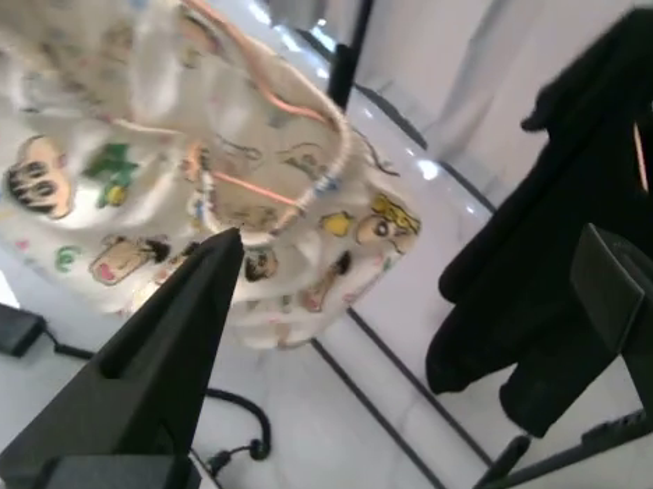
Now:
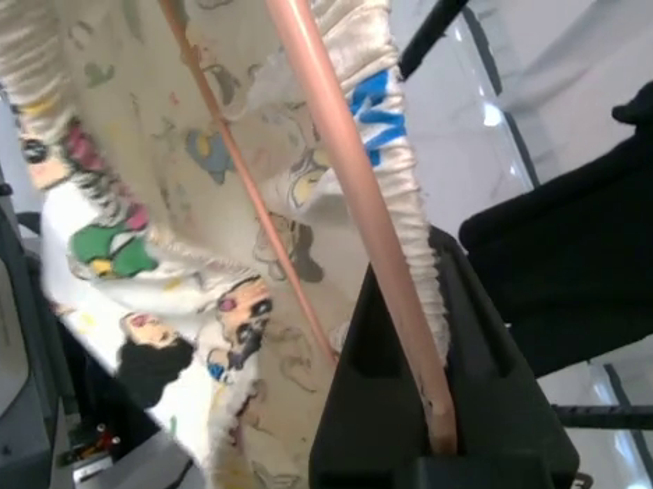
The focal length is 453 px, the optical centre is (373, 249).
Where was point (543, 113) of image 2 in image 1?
[472, 149]
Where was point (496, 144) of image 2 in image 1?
[443, 192]
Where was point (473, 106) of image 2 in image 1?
[409, 168]
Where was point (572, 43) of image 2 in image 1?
[469, 81]
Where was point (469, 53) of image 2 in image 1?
[385, 125]
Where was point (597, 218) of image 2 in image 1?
[551, 228]
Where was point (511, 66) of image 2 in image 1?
[425, 120]
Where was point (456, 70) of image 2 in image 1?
[379, 143]
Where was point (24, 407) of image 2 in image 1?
out of view
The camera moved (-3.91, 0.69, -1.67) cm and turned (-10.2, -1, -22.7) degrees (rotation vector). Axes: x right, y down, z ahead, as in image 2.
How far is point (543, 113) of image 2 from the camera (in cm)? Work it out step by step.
Match in image 1: (472, 149)
Lens distortion: small
Without the rotation = (472, 149) rotated by (10.2, 1, 22.7) degrees = (534, 113)
Shift in x = 534 - 543 = -9 px, too small to triangulate
Depth ≈ 158.5 cm
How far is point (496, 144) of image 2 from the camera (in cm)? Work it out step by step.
Match in image 1: (443, 192)
Lens distortion: small
Without the rotation = (443, 192) rotated by (10.2, 1, 22.7) degrees = (487, 144)
Shift in x = 487 - 496 = -9 px, too small to triangulate
Depth ≈ 163.3 cm
